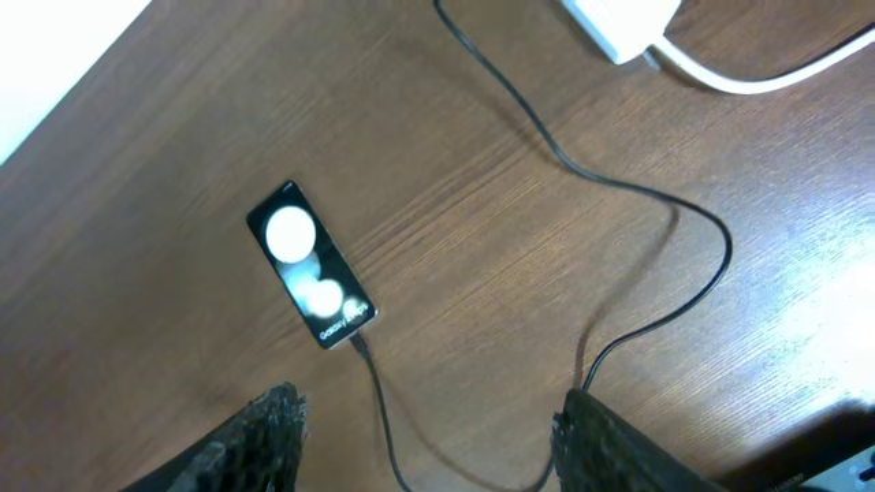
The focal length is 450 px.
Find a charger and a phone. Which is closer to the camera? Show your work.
Charger: pixel (624, 22), depth ~ 35.4 cm
Phone: pixel (335, 306), depth ~ 43.6 cm
Comparison: 35.4 < 43.6
Answer: charger
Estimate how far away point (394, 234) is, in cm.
42.7
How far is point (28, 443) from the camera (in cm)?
54.6
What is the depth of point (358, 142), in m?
0.440
